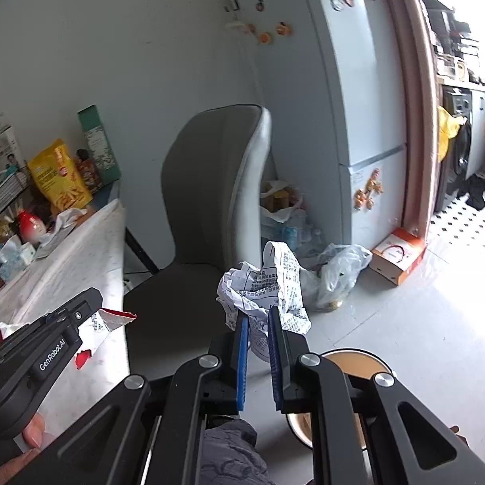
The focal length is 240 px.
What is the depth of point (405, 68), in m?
0.65
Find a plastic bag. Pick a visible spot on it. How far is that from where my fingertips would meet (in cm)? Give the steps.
Where the fingertips would meet: pixel (256, 318), depth ≈ 12.9 cm
Plastic bag: pixel (337, 264), depth ≈ 91.0 cm
Ahead = object depth - fingertip depth = 91.0 - 12.9 = 78.1 cm
Right of the fingertips ≈ 32.0 cm
Down from the fingertips ≈ 1.5 cm
Total distance = √(ahead² + right² + down²) = √(78.1² + 32.0² + 1.5²) = 84.4 cm
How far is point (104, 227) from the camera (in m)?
0.52
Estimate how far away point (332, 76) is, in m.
0.60
